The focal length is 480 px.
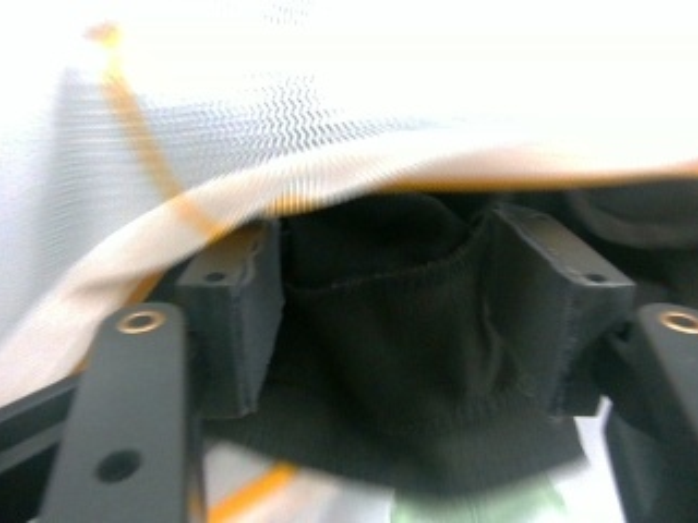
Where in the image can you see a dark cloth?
(384,349)

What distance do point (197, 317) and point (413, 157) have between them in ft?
0.182

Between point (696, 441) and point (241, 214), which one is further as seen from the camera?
point (241, 214)

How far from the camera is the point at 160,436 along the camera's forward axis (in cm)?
5.5

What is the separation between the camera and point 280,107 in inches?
4.02

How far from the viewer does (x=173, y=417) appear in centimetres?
5.8

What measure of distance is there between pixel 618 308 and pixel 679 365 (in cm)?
1.7

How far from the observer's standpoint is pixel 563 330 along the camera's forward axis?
0.263ft

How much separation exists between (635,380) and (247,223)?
0.079 m

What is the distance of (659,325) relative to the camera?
2.79 inches

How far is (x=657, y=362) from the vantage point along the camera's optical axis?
64mm

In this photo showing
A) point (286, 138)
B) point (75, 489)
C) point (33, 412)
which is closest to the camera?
point (75, 489)

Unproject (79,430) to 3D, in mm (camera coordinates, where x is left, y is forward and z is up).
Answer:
(31, 55, -20)

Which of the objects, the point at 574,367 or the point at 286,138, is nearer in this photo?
the point at 574,367

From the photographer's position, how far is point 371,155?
0.101m

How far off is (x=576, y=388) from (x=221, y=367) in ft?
0.204

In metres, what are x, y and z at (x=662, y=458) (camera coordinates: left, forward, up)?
(-0.040, 0.060, -0.025)

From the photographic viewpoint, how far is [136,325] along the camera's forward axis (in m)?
0.077
